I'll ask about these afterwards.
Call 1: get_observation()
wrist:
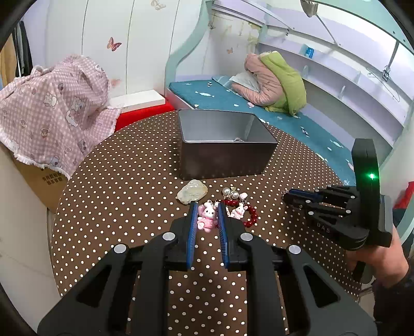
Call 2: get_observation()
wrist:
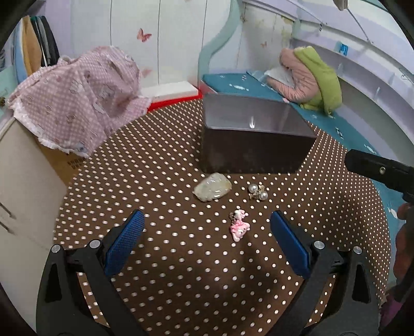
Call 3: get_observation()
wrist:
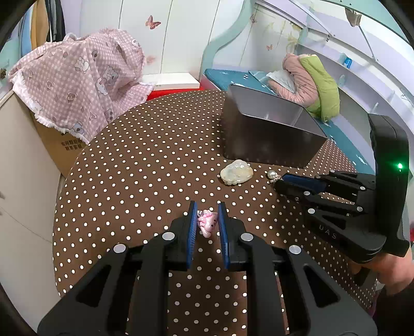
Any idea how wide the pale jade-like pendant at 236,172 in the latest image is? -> The pale jade-like pendant at 236,172 in the latest image has a width of 27 mm.
